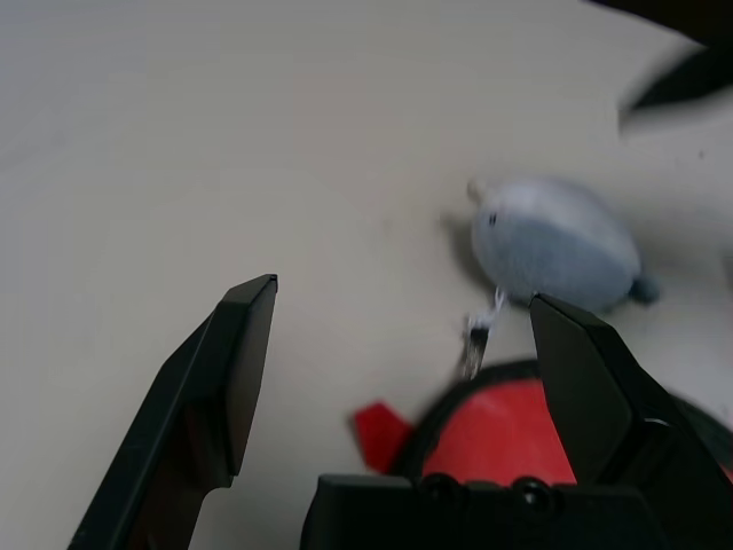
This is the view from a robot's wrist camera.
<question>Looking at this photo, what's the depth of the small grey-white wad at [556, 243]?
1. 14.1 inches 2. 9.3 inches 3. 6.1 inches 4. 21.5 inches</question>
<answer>2.</answer>
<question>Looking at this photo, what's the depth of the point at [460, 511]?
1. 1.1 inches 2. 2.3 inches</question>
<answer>2.</answer>
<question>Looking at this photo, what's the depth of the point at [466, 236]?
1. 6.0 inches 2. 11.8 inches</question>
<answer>2.</answer>
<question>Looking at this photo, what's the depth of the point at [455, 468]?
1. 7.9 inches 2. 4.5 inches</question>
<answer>1.</answer>
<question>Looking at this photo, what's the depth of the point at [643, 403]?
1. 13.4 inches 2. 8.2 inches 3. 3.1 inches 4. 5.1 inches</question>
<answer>3.</answer>
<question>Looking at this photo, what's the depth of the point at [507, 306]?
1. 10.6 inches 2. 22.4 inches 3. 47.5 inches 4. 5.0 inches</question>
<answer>1.</answer>
